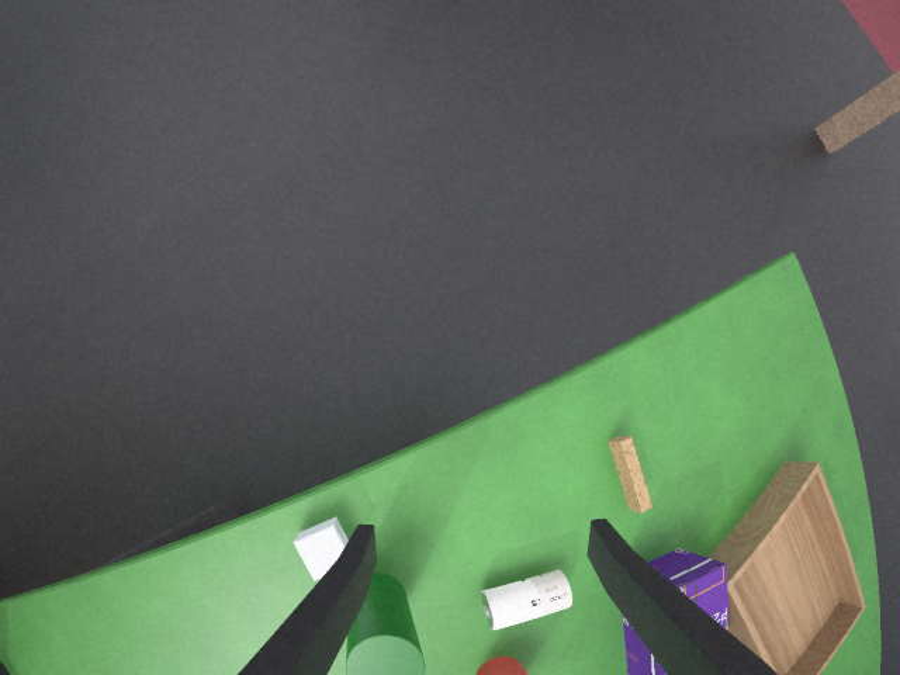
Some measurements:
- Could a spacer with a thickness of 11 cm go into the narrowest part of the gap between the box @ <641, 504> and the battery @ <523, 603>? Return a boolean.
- False
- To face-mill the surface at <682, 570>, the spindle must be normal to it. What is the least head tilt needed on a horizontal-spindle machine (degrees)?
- 0 degrees.
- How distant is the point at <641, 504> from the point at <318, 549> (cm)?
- 20 cm.
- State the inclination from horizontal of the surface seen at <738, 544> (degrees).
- 90 degrees.
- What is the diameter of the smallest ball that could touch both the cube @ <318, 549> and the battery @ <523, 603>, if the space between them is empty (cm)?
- 8 cm.
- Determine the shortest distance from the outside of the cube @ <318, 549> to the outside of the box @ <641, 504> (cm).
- 17 cm.
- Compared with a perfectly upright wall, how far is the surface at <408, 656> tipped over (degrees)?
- 90 degrees.
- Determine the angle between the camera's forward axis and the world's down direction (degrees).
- 15 degrees.
